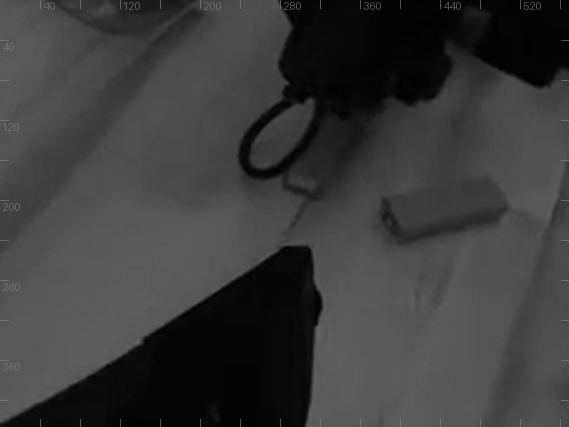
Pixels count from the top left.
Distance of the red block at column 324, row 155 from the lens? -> About 0.464 metres
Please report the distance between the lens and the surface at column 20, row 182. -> About 0.433 metres
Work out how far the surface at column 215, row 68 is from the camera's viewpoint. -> About 0.511 metres
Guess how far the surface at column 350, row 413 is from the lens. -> About 0.377 metres
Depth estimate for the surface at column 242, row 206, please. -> About 0.444 metres
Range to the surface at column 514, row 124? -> About 0.525 metres
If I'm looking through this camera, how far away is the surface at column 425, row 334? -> About 0.410 metres
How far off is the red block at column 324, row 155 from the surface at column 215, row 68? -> About 0.101 metres
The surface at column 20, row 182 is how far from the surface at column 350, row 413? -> About 0.208 metres
